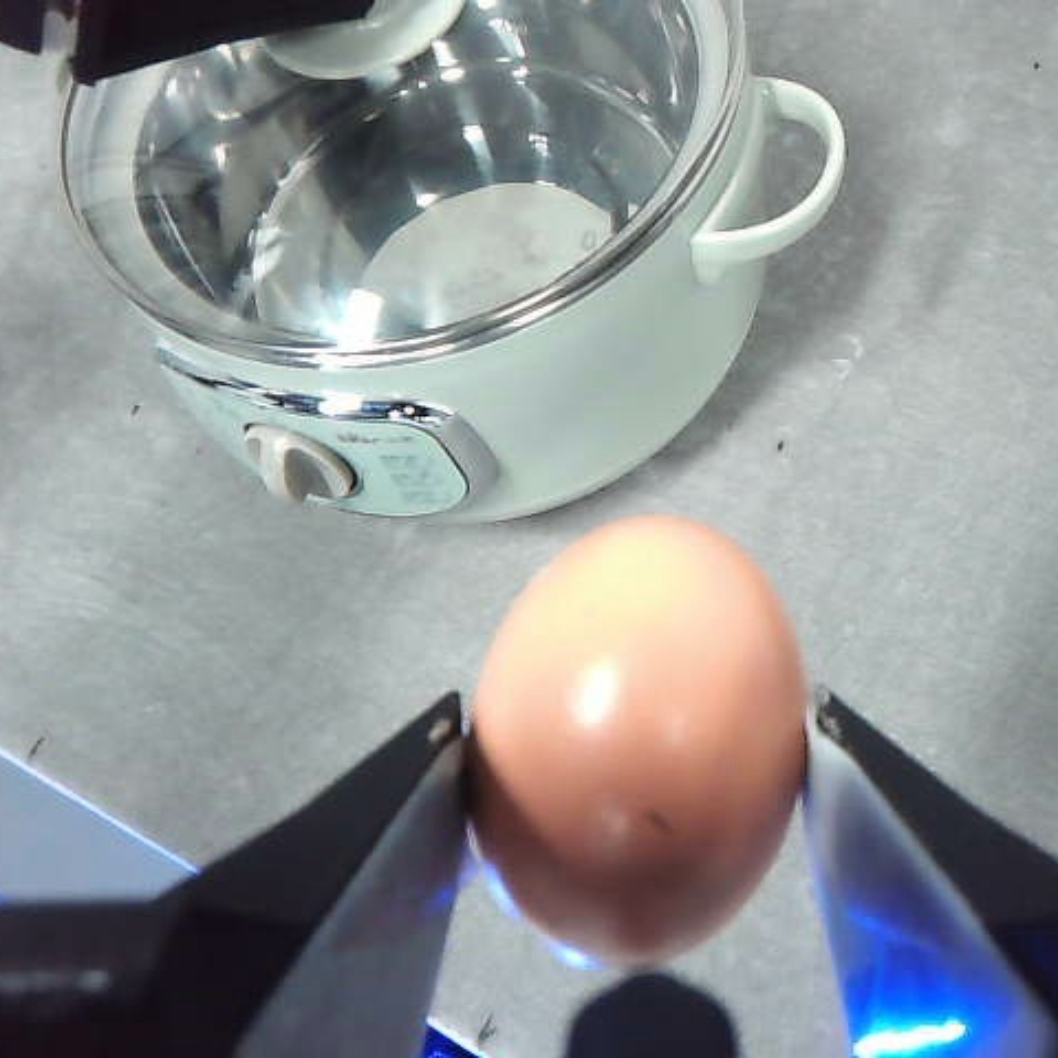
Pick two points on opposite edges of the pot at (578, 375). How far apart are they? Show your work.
Actual size: about 22.1 cm
Edge pixels: (148, 319), (832, 199)
Size in pixels = sqrt((832 - 148)^2 + (319 - 199)^2) = 694 px
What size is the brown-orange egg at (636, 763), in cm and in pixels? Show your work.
Actual size: about 5.3 cm
Edge pixels: (631, 962), (644, 517)
Size in pixels = sqrt((644 - 631)^2 + (962 - 517)^2) = 445 px
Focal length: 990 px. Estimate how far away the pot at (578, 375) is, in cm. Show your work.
Distance = focal length * actual size / size in pixels = 990 * 22.1 / 694 = 31.5 cm
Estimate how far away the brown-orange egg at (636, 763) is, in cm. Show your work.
Distance = focal length * actual size / size in pixels = 990 * 5.3 / 445 = 11.8 cm
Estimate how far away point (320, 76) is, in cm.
31.4
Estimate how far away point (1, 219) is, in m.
0.532
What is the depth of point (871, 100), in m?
0.493
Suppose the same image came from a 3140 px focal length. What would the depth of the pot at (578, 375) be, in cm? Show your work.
Distance = focal length * actual size / size in pixels = 3140 * 22.1 / 694 = 100.0 cm
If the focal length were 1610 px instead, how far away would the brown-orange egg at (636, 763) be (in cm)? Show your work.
Distance = focal length * actual size / size in pixels = 1610 * 5.3 / 445 = 19.2 cm
